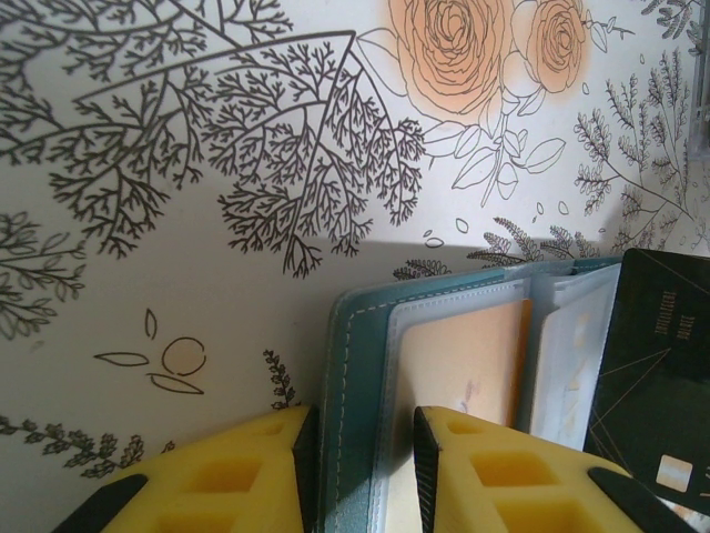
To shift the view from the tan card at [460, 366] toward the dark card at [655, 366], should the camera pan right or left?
Right
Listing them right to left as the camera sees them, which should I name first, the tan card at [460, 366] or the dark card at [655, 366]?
The dark card
